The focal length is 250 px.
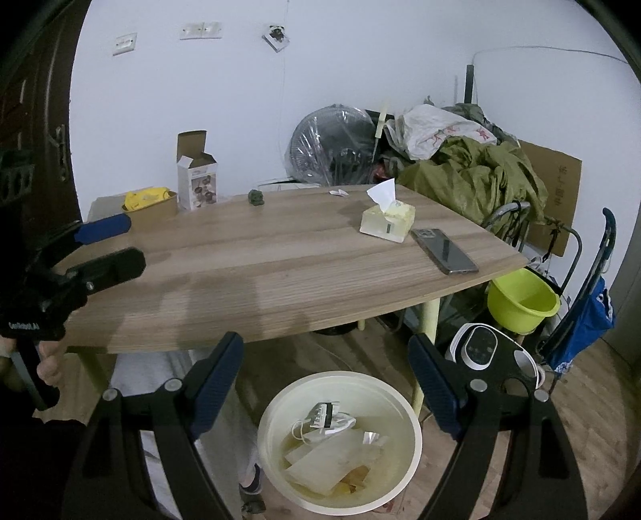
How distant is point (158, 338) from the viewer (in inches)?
9.40

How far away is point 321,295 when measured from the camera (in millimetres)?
328

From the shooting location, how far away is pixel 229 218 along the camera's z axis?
559 millimetres

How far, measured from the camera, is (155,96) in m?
0.555

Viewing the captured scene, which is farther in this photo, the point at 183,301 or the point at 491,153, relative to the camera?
the point at 491,153

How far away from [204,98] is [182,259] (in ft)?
2.313

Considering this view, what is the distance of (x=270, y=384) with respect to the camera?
35.80 inches

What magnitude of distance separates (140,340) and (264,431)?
0.203 metres

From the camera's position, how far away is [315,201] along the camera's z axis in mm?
672

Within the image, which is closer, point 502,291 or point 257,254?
point 257,254

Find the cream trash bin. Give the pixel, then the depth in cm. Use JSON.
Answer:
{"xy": [417, 436], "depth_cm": 27.0}

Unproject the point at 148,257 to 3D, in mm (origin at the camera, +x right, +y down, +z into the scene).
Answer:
(-346, -20, 390)

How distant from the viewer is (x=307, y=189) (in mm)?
775

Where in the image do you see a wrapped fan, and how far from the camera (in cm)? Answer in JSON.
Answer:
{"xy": [333, 148], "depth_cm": 89.2}

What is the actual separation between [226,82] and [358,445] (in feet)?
3.782

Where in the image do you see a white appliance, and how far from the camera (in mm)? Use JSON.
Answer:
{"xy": [487, 348], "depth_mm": 665}

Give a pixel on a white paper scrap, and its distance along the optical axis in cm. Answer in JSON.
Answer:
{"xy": [339, 193], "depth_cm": 72.7}

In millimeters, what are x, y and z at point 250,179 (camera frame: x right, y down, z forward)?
(-316, -373, 958)

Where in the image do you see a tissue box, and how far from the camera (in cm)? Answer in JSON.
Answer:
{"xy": [388, 218], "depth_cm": 45.0}

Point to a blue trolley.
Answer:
[589, 316]

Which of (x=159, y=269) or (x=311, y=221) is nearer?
(x=159, y=269)

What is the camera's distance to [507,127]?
1.270 metres

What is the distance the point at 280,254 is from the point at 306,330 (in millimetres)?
172
